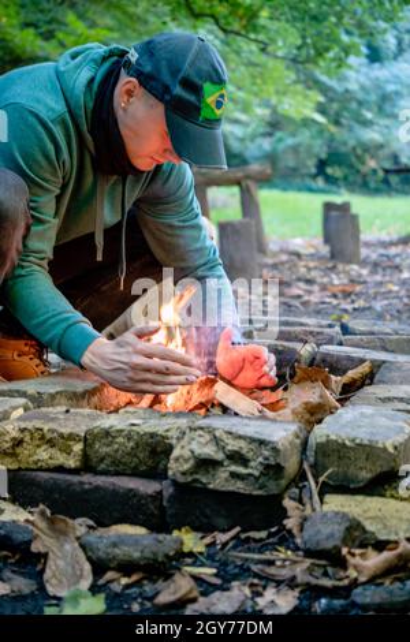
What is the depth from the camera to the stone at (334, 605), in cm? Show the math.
Opposite edges: (312, 606), (352, 606)
True span across the line of sight ≈ 8.6 cm
Span in pixels = 352 − 312 = 40 px
Focal length ≈ 870 px
Depth = focal length × true span / span in pixels = 870 × 8.6 / 40 = 187.1 cm
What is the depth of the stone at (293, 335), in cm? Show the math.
Opposite edges: (254, 332), (342, 336)
True span across the line of sight ≈ 37.9 cm
Span in pixels = √((342 − 254)² + (336 − 332)²) = 88 px
Depth = focal length × true span / span in pixels = 870 × 37.9 / 88 = 374.7 cm
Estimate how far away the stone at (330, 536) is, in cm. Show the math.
Opposite edges: (301, 533), (367, 533)
True span across the line of sight ≈ 15.7 cm
Span in pixels = 367 − 301 = 66 px
Depth = focal length × true span / span in pixels = 870 × 15.7 / 66 = 207.0 cm
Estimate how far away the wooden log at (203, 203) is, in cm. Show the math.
Opposite edges: (201, 184), (205, 216)
True span across the line of sight ≈ 27.4 cm
Span in pixels = √((205 − 201)² + (216 − 184)²) = 32 px
Depth = focal length × true span / span in pixels = 870 × 27.4 / 32 = 744.9 cm
